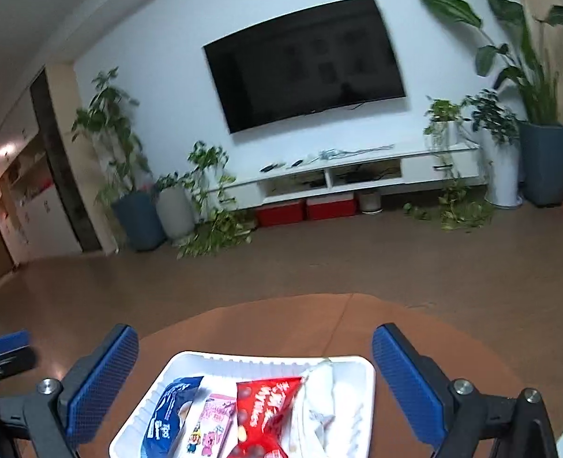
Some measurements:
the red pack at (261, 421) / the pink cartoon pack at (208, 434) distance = 0.3 ft
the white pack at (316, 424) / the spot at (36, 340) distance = 7.7 ft
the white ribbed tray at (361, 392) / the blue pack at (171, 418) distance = 0.7 ft
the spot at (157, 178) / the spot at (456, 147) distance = 8.1 ft
